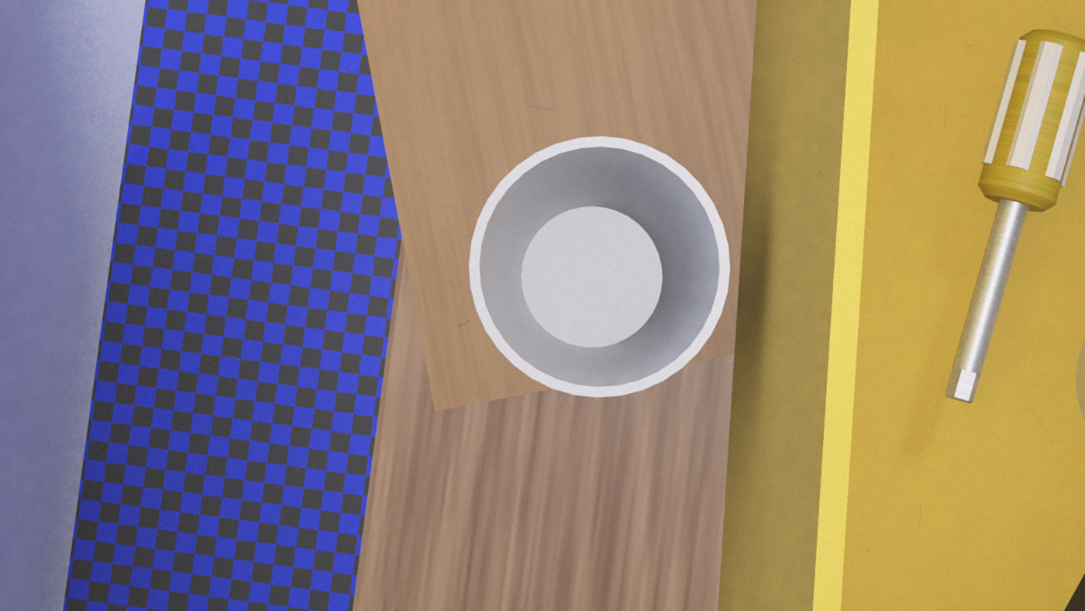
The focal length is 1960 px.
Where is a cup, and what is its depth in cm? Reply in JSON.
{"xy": [599, 267], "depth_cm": 66.6}
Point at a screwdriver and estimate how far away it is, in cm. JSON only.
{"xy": [1021, 174], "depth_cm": 64.1}
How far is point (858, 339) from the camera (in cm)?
66.7
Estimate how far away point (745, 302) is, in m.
0.645
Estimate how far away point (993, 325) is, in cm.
65.0
